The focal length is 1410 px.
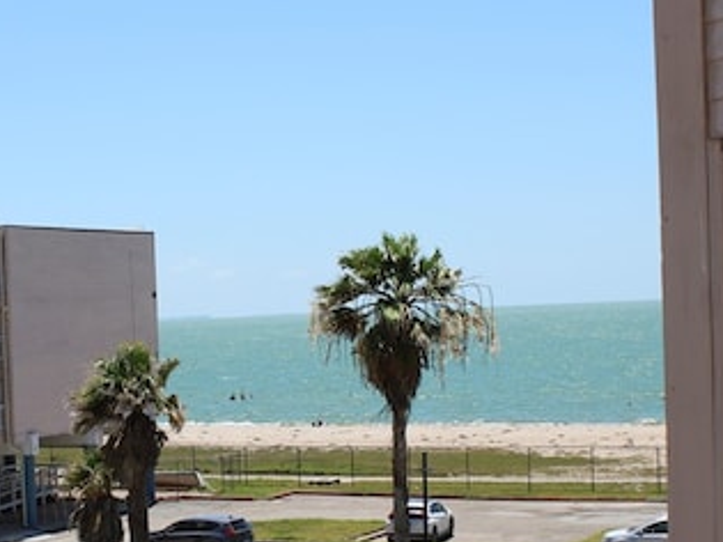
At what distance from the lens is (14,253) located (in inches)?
1895

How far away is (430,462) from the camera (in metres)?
75.8

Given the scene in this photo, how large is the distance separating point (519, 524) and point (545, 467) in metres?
30.3

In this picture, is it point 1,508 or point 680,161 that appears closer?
point 680,161

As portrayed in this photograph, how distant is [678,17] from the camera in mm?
5718

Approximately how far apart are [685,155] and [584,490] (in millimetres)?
51501

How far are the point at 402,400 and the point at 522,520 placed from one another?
19.3 metres

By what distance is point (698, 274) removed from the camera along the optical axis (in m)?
5.57

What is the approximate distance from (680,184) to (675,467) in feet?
3.59

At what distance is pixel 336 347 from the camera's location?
31023 millimetres

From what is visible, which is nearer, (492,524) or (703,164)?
(703,164)

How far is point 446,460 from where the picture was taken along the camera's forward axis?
78918 mm

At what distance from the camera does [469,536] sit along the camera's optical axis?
43457 mm

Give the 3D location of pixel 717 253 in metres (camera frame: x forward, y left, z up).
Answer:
(5.55, -1.34, 0.06)

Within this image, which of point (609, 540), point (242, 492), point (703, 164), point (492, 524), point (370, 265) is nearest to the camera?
point (703, 164)

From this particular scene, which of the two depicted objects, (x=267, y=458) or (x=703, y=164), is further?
(x=267, y=458)

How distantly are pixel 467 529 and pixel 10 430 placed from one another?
15899 mm

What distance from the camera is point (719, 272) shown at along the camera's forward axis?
5.53 m

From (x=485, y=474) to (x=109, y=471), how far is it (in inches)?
1691

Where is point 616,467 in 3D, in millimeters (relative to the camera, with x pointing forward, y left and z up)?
(77130, -13540, -10512)

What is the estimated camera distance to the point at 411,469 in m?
68.6

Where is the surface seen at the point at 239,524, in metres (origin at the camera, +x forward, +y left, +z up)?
(40.77, 3.52, -7.37)

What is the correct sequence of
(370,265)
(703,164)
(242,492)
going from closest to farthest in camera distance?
(703,164) < (370,265) < (242,492)
